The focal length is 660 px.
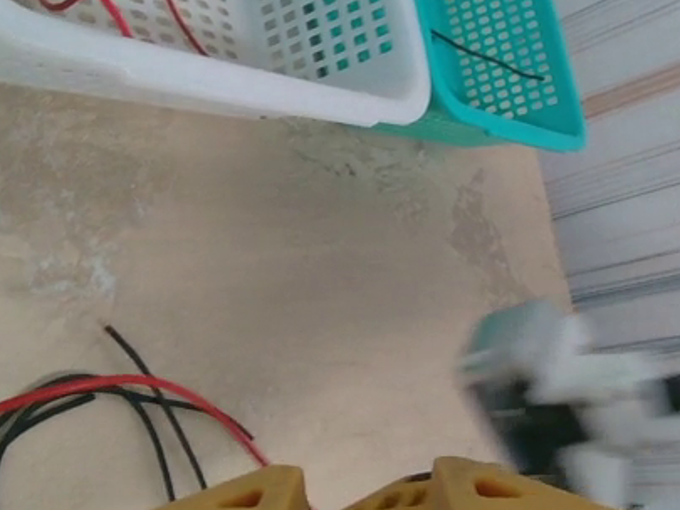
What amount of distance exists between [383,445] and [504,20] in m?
0.40

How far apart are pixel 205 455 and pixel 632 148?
0.64m

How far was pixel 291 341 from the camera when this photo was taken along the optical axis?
1.284 feet

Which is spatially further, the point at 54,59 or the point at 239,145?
the point at 239,145

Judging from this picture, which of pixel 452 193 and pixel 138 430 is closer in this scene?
pixel 138 430

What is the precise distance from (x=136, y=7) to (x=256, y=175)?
11.4 centimetres

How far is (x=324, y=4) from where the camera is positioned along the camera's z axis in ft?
1.29

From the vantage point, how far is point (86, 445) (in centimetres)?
28.4

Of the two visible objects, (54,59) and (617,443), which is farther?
(54,59)

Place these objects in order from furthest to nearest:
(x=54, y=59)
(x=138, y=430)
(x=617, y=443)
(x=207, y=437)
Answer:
(x=207, y=437) > (x=138, y=430) > (x=54, y=59) > (x=617, y=443)

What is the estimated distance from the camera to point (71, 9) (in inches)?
12.60

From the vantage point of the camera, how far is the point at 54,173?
301 millimetres

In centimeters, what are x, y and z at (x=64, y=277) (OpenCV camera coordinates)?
(-12.3, 1.0, 29.4)

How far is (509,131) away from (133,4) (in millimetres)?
251

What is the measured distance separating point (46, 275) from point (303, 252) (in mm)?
167

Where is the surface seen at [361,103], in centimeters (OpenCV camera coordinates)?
(1.1, -7.3, 31.3)

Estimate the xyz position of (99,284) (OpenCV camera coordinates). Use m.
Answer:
(-0.111, 0.014, 0.306)

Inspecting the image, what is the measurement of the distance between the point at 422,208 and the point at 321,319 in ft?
0.54

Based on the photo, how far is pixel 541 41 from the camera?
58.8 centimetres

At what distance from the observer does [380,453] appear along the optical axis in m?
0.43

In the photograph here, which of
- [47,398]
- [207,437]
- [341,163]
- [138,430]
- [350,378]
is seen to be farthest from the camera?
[341,163]

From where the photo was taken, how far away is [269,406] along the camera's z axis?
36.7 centimetres

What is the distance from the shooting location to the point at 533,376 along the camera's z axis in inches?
6.74
